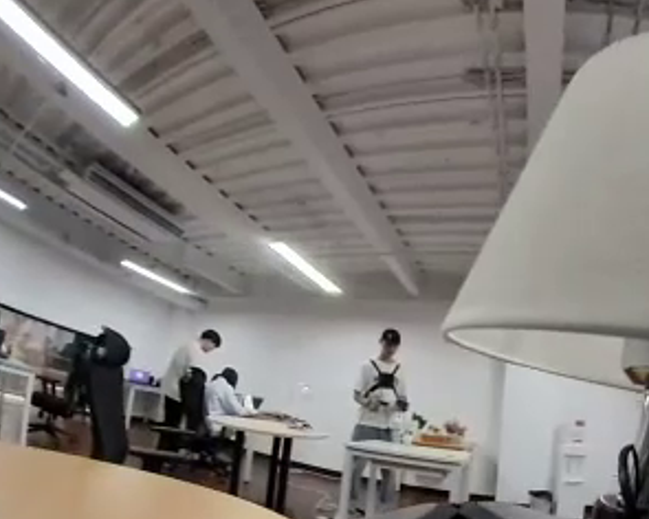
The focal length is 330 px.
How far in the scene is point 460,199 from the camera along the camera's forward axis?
2.992 m

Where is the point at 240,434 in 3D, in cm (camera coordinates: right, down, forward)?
(-75.5, 136.4, 256.4)

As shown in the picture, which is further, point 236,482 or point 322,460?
point 322,460

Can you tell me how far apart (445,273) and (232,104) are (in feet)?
10.620

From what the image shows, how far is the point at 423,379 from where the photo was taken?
3.899 meters

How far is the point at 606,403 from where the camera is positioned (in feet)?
8.394

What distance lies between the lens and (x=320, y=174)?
9.106 feet

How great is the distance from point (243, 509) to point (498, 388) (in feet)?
12.262

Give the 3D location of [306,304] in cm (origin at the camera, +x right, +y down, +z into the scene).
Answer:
(-28.2, 67.7, 523.8)

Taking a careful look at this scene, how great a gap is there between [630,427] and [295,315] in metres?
4.875

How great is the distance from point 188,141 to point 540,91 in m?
2.961

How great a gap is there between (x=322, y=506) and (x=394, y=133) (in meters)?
3.251

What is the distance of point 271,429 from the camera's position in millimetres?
2416

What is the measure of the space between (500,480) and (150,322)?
5.904 m

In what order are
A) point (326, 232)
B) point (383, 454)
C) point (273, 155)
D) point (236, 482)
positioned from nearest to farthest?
point (383, 454)
point (236, 482)
point (273, 155)
point (326, 232)

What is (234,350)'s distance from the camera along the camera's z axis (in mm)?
5538

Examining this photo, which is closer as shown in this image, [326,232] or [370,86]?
[370,86]

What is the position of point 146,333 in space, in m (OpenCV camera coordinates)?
(-3.058, 1.100, 5.667)

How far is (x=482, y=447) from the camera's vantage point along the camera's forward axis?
316.0cm

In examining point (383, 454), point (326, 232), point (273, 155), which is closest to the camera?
point (383, 454)

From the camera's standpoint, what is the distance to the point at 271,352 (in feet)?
16.918

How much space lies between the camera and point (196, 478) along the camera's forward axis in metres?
2.965

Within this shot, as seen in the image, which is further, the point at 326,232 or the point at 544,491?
the point at 326,232
